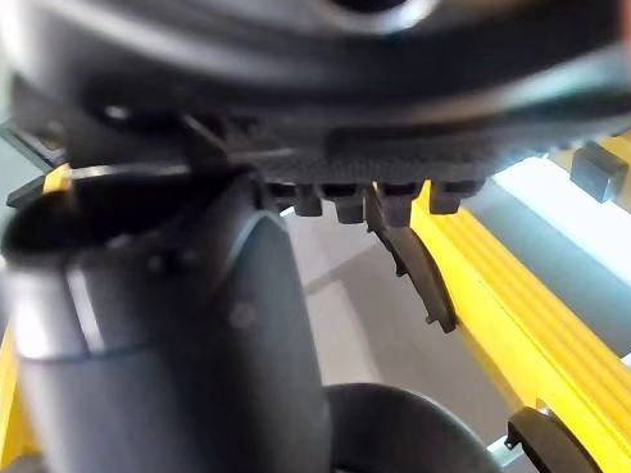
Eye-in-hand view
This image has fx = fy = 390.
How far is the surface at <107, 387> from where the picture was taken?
The camera is 52 mm from the surface at <107, 387>.
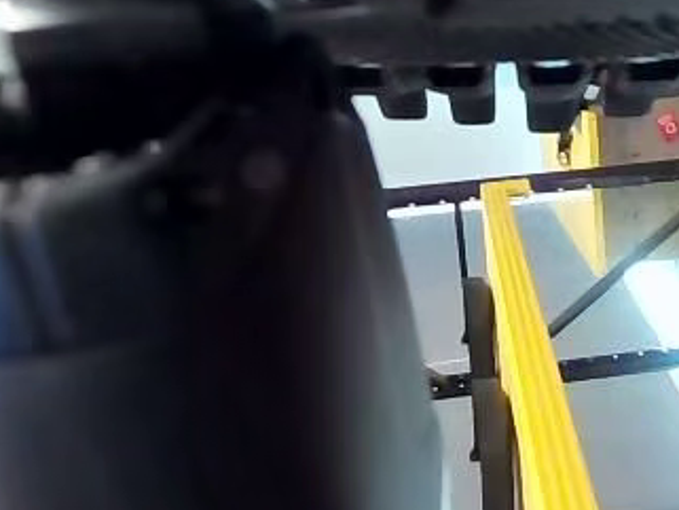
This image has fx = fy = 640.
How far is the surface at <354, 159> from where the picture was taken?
The camera is 69 mm from the surface at <354, 159>.
